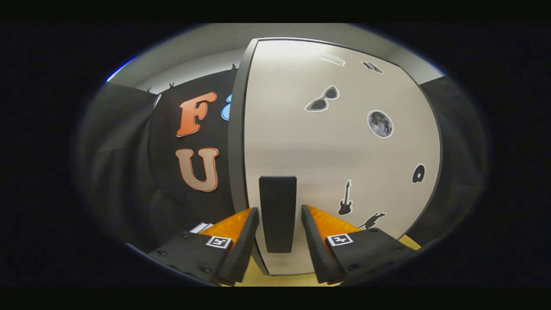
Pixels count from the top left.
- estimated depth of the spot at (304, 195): 13.9 centimeters
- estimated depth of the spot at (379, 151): 13.3 centimeters
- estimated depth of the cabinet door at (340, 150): 13.3 centimeters
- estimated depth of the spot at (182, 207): 67.9 centimeters
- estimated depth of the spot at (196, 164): 67.0 centimeters
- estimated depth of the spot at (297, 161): 13.5 centimeters
